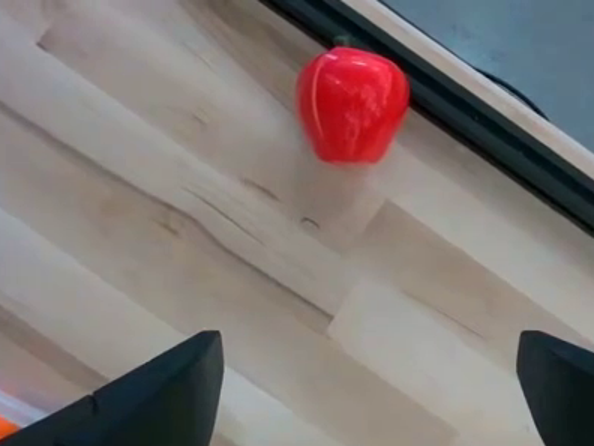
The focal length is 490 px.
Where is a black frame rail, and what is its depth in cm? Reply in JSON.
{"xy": [566, 195], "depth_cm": 27.8}
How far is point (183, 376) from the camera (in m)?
0.082
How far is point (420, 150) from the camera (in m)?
0.289
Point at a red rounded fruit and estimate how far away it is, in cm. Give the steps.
Pixel: (353, 102)
Edges: (354, 47), (354, 164)
Size in pixels = 164 - 47 = 117 px
Real size ≈ 5.7 cm
Depth = focal length · real size / size in pixels = 490 · 5.7 / 117 = 23.9 cm
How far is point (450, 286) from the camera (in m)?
0.286
